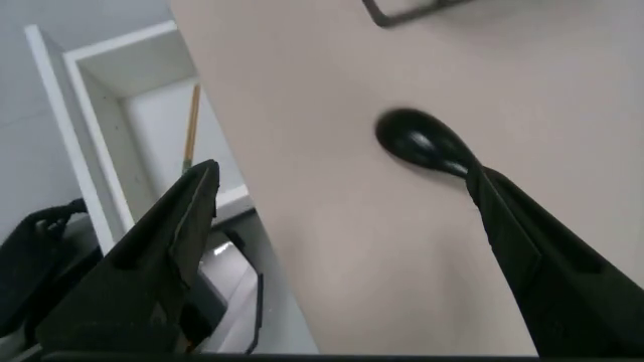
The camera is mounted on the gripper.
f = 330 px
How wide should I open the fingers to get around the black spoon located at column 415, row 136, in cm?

3.7 cm

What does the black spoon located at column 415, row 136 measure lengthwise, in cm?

7.6 cm

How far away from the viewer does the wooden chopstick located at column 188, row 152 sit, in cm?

64.5 cm

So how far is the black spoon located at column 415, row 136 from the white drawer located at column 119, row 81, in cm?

59.2 cm

